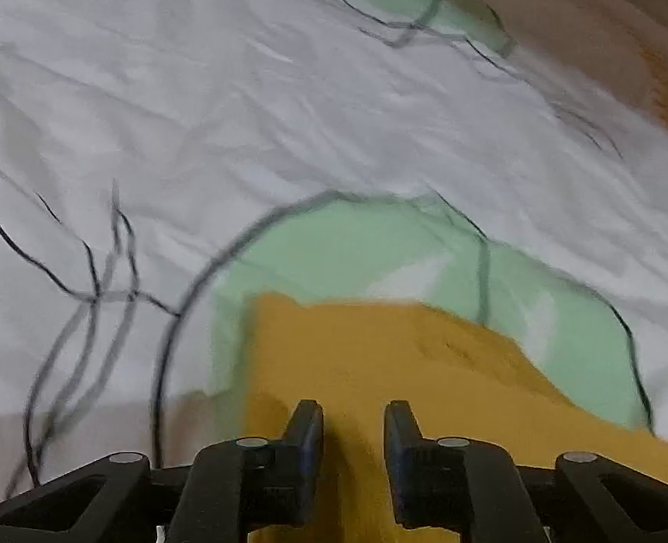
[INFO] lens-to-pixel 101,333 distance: 19.1 centimeters
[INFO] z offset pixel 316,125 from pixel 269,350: 11.9 centimeters
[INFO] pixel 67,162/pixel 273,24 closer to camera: pixel 67,162
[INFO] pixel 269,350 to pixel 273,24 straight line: 28.9 centimeters
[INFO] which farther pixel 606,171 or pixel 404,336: pixel 606,171
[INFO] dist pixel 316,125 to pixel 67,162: 14.7 centimeters
